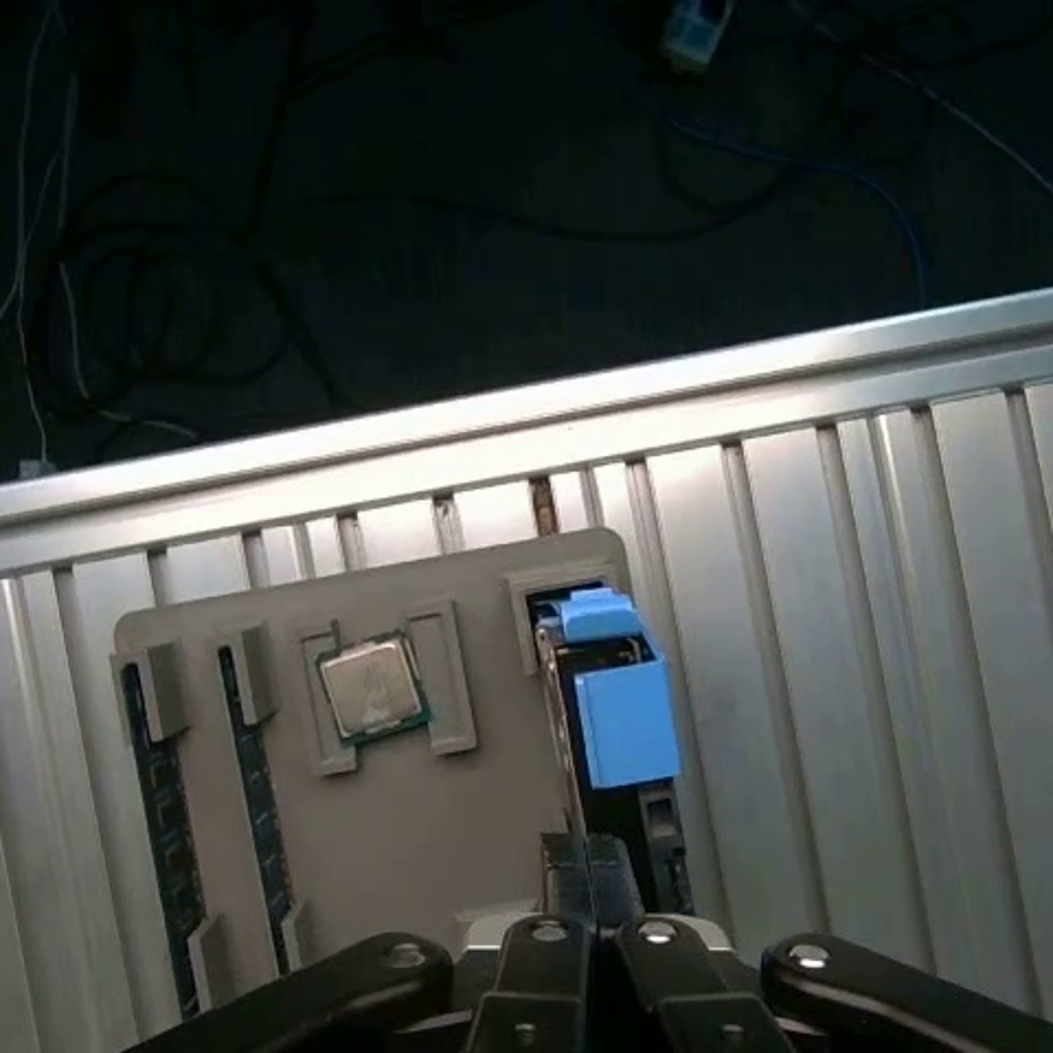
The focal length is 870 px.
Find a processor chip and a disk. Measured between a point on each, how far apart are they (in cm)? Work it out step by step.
Processor chip: at (371, 685), depth ≈ 33.3 cm
Disk: at (619, 727), depth ≈ 19.3 cm
Gap in the image plane ≈ 8.2 cm
Depth gap = 33.3 − 19.3 = 14.0 cm
Straight-line distance = √(gap in the image plane² + depth gap²) = √(8.2² + 14.0²) = 16.2 cm
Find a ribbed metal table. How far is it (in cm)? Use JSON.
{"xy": [970, 659], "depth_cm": 35.3}
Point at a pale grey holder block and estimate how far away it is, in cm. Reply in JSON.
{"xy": [424, 810], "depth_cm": 34.4}
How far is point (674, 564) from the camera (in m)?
0.354
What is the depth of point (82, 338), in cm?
120.2
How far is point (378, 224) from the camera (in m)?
1.184
